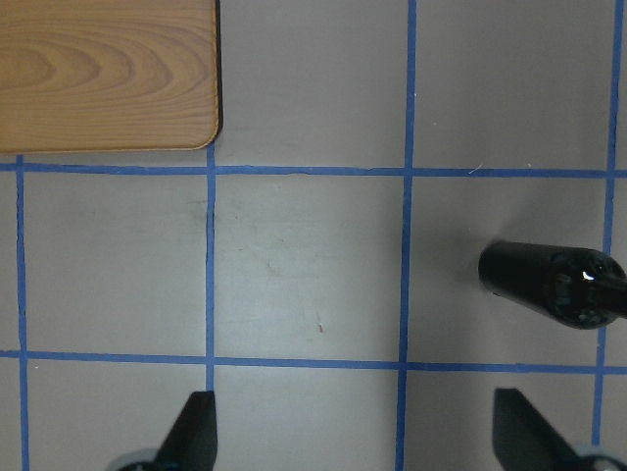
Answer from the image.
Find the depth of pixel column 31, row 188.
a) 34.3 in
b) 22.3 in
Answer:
b
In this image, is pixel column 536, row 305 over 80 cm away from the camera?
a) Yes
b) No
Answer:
b
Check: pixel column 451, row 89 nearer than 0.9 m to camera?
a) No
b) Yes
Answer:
b
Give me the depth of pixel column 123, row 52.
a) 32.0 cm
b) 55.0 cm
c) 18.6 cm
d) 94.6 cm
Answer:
b
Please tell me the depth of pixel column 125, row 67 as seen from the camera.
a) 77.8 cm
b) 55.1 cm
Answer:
b
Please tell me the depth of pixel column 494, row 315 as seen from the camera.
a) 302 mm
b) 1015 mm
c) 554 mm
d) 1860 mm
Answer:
c
